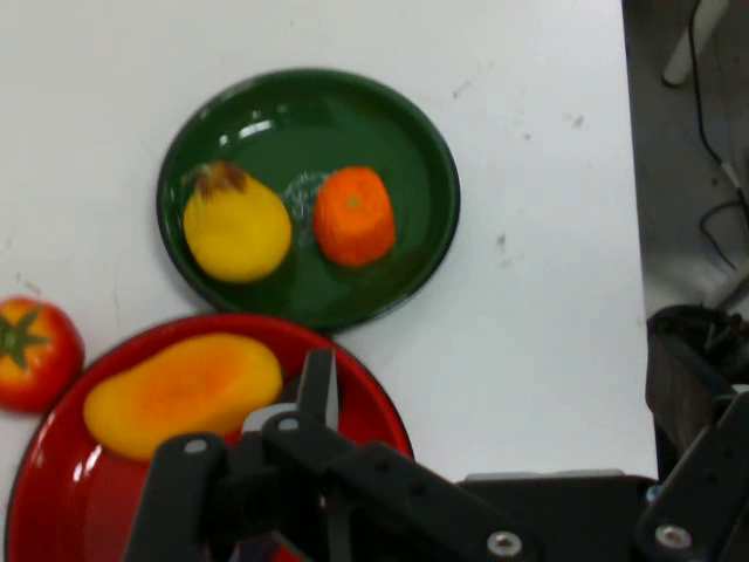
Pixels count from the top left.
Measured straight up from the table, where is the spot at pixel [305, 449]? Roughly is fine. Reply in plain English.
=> Its height is 14 inches.
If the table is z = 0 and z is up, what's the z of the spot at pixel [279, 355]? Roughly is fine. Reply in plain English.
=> It's 1 inch up.
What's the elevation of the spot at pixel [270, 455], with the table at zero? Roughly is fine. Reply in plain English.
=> It's 14 inches up.
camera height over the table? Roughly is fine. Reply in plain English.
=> The camera is at 19 inches.
